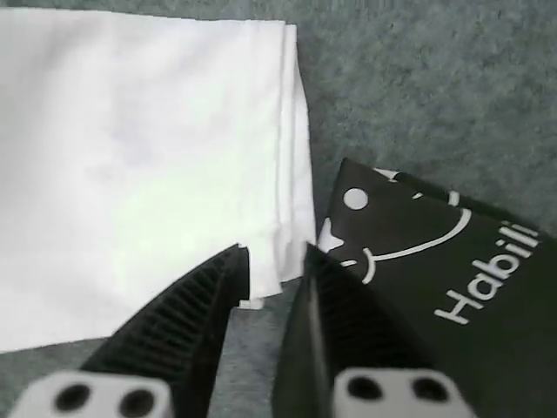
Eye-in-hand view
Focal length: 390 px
- Camera-to-spot at pixel (432, 313) range?
(A) 337 mm
(B) 207 mm
- B
- Find the depth of the black shirt at (435, 261).
(A) 198 mm
(B) 110 mm
(C) 649 mm
(D) 359 mm
- A
- Distance of the white shirt at (130, 157) from the lens?
(A) 194 mm
(B) 479 mm
(C) 305 mm
(D) 753 mm
- A
- Which sits closer to the camera, the spot at pixel (315, 260) or the spot at pixel (29, 103), in this frame?
(A) the spot at pixel (29, 103)
(B) the spot at pixel (315, 260)
- B
